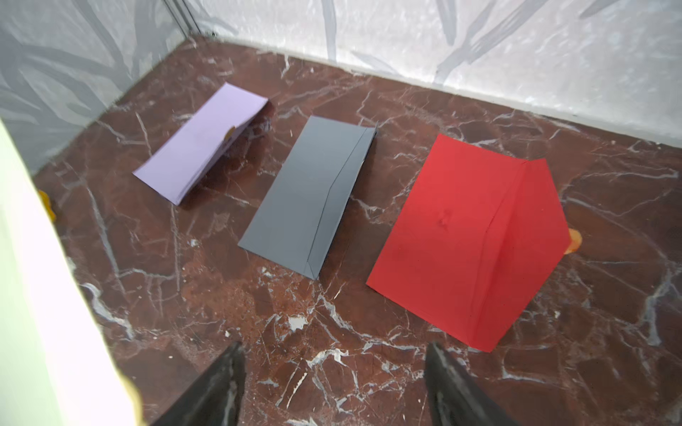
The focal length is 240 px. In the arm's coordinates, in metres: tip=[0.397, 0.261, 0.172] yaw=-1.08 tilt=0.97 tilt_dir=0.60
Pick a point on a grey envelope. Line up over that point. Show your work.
Grey envelope: at (290, 233)
Spot straight below the gripper: (360, 353)
Gap right in the picture ≈ -0.083 m
Gap up in the picture ≈ 0.124 m
Picture right, in the arm's axes = (cos(yaw), sin(yaw)) = (cos(-1.08), sin(-1.08)) = (0.471, -0.882)
Picture up, in the arm's axes = (-sin(yaw), cos(yaw)) = (0.882, 0.471)
Move = gap right × picture right + gap up × picture up = -0.083 × (0.471, -0.882) + 0.124 × (0.882, 0.471) = (0.070, 0.132) m
New position = tip + move = (0.397, 0.261) + (0.070, 0.132) = (0.467, 0.393) m
Distance to move = √(0.070² + 0.132²) = 0.149 m
Lined up before moving (within 0.02 m)? 0.149 ≥ 0.02, so no
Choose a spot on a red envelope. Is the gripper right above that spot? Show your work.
Red envelope: at (479, 240)
Spot straight below the gripper: (360, 353)
Gap right in the picture ≈ 0.137 m
Gap up in the picture ≈ 0.105 m
Picture right, in the arm's axes = (cos(yaw), sin(yaw)) = (cos(-1.08), sin(-1.08)) = (0.471, -0.882)
Picture up, in the arm's axes = (-sin(yaw), cos(yaw)) = (0.882, 0.471)
Move = gap right × picture right + gap up × picture up = 0.137 × (0.471, -0.882) + 0.105 × (0.882, 0.471) = (0.157, -0.071) m
New position = tip + move = (0.397, 0.261) + (0.157, -0.071) = (0.554, 0.190) m
Distance to move = √(0.157² + (-0.071)²) = 0.172 m
Lined up (within 0.02 m)? 0.172 ≥ 0.02, so no
